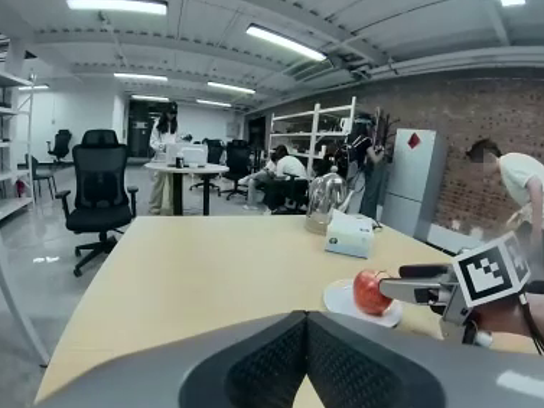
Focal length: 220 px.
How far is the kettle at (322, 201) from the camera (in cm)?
79.1
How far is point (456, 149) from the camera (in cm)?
239.1
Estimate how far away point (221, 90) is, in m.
4.726
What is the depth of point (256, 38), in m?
2.851
